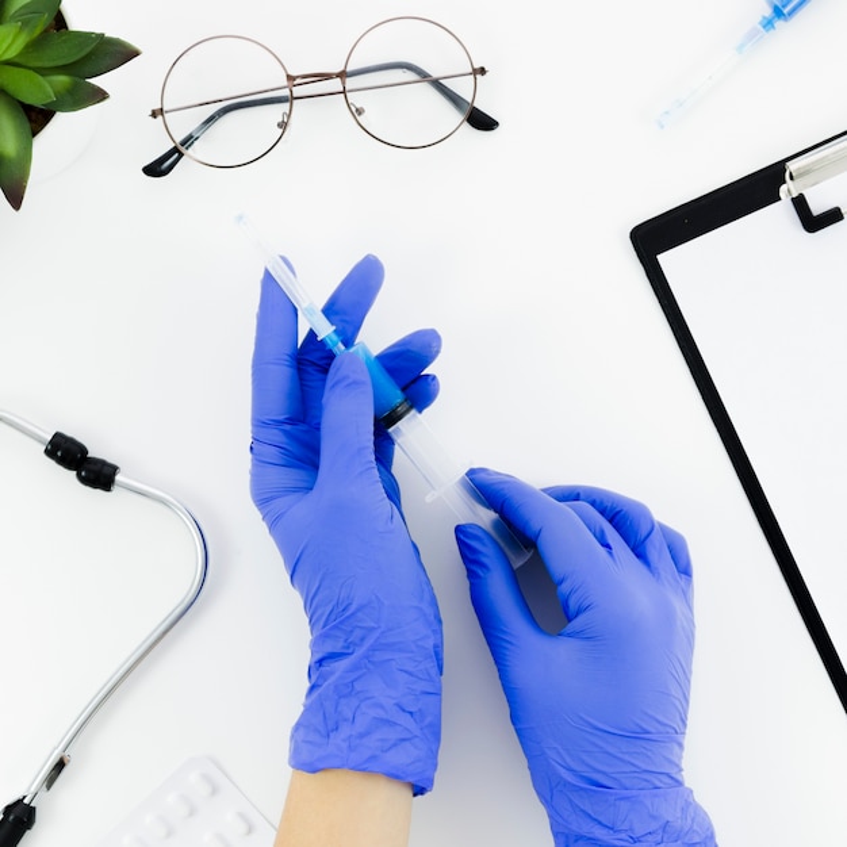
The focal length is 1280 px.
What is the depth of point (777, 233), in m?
0.513
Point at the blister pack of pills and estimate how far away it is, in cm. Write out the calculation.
Position in the image: (194, 813)
Edges: (98, 842), (256, 809)
Size in the image = √((256 - 98)² + (842 - 809)²) = 161 px
True size ≈ 6.5 cm
Depth = focal length · true size / size in the image = 1280 · 6.5 / 161 = 51.7 cm
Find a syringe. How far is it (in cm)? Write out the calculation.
Position in the image: (395, 411)
Edges: (238, 217), (520, 563)
Size in the image = √((520 - 238)² + (563 - 217)²) = 446 px
True size ≈ 17.4 cm
Depth = focal length · true size / size in the image = 1280 · 17.4 / 446 = 49.9 cm
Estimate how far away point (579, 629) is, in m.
0.479
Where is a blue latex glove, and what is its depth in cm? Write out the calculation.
Position in the image: (348, 540)
Edges: (267, 276), (380, 771)
Size in the image = √((380 - 267)² + (771 - 276)²) = 508 px
True size ≈ 19.0 cm
Depth = focal length · true size / size in the image = 1280 · 19.0 / 508 = 47.9 cm
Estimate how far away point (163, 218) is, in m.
0.537
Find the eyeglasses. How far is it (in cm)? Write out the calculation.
Position in the image: (263, 94)
Edges: (152, 112), (485, 72)
Size in the image = √((485 - 152)² + (112 - 72)²) = 335 px
True size ≈ 14.0 cm
Depth = focal length · true size / size in the image = 1280 · 14.0 / 335 = 53.5 cm
